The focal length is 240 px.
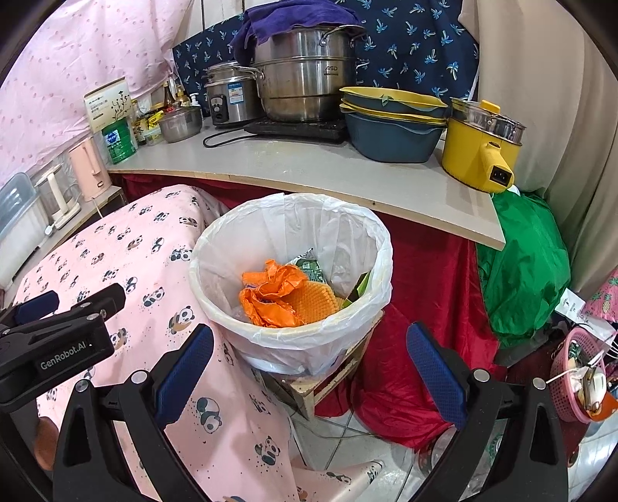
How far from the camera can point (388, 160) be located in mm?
435

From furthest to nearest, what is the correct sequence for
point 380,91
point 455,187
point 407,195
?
point 380,91, point 455,187, point 407,195

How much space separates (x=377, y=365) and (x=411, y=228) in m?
0.43

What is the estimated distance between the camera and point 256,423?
180 millimetres

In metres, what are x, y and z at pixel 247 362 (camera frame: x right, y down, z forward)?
(-0.082, 0.131, 0.281)

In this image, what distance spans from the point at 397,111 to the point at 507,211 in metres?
0.35

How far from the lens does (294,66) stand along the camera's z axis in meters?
0.42

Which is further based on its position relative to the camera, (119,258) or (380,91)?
(380,91)

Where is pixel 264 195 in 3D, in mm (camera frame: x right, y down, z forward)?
(-96, -133, 477)

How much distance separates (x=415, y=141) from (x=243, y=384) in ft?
1.58

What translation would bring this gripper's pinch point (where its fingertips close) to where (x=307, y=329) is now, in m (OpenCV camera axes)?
(-0.004, 0.025, 0.077)

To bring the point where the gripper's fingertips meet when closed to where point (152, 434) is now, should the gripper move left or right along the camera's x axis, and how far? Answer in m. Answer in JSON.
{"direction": "left", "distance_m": 0.044}

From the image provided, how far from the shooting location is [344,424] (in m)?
0.73

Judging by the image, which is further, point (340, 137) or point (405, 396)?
point (405, 396)

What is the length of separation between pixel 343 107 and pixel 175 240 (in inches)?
15.74

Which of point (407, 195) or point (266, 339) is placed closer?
point (266, 339)

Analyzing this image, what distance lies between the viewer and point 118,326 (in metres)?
0.23

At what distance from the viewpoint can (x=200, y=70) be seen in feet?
2.79

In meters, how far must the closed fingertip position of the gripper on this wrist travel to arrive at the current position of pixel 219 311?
0.13

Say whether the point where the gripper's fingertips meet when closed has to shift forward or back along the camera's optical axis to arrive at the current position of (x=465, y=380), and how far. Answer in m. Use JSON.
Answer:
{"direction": "back", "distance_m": 0.067}

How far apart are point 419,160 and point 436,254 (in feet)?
0.66

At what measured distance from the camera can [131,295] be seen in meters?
0.26

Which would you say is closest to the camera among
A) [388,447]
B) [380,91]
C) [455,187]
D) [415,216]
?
[415,216]

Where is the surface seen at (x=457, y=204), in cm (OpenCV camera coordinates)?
(24.1, -9.1, 33.3)

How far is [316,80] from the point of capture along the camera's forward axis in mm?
447

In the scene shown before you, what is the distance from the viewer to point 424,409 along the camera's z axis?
0.58 meters

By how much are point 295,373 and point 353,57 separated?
0.69m
